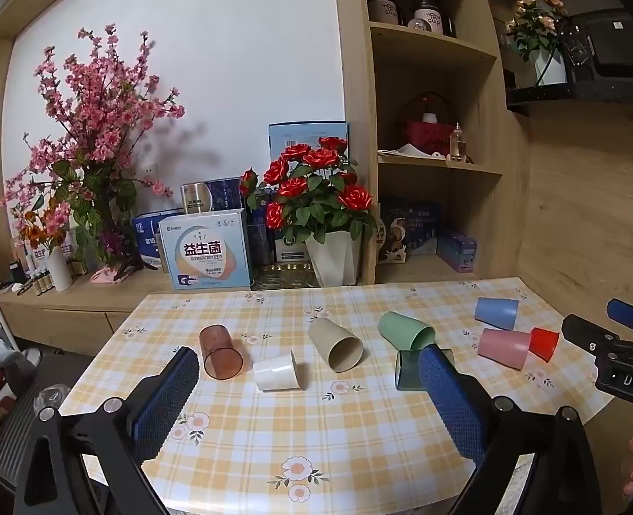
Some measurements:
Please give distance of point x=322, y=221 from point x=216, y=340. [mm] about 335 millimeters
Let me know the depth of point x=322, y=221. [mm] about 606 millimeters
How far into the scene is point x=192, y=232, counting from the camera (mm)? about 771 millimeters
Tell me: point x=264, y=379 or point x=171, y=136, which is nearer the camera? point x=264, y=379
So which is further, point x=162, y=332 or point x=474, y=248? point x=474, y=248
What is the distance between the camera and point x=216, y=340 (mm)? about 445 millimeters
How far does point x=474, y=248 sit from point x=264, y=379 (mm)? about 817 millimeters
